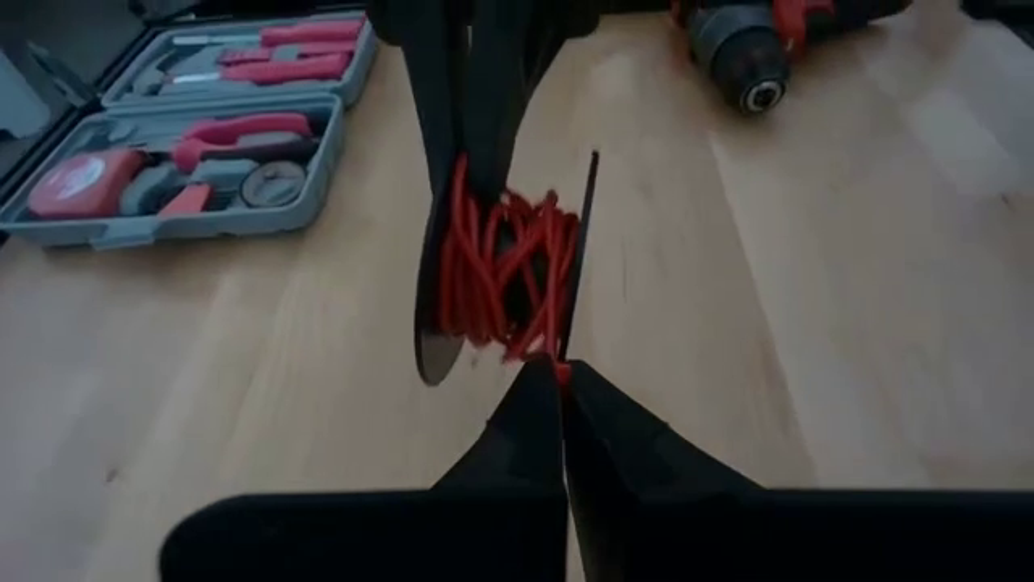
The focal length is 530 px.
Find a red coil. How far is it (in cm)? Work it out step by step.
Pixel: (479, 269)
Edges: (441, 250), (569, 271)
Size in pixels = sqrt((569 - 441)^2 + (271 - 250)^2) = 130 px
Physical size ≈ 3.1 cm
Depth = focal length * physical size / size in pixels = 530 * 3.1 / 130 = 12.6 cm
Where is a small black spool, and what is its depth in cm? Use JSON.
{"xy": [437, 346], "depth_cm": 13.8}
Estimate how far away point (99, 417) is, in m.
0.261
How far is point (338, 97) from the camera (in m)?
0.375
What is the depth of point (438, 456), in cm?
23.4
